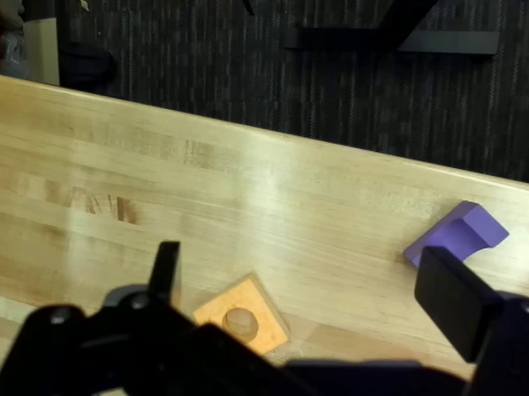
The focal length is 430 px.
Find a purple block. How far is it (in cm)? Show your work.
Pixel: (467, 232)
Edge pixels: (438, 222), (467, 256)
Size in pixels = sqrt((467 - 438)^2 + (256 - 222)^2) = 45 px
Actual size ≈ 3.9 cm
Distance = focal length * actual size / size in pixels = 430 * 3.9 / 45 = 37.3 cm
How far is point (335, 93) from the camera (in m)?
1.30
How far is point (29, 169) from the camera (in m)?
0.52
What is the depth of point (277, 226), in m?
0.46
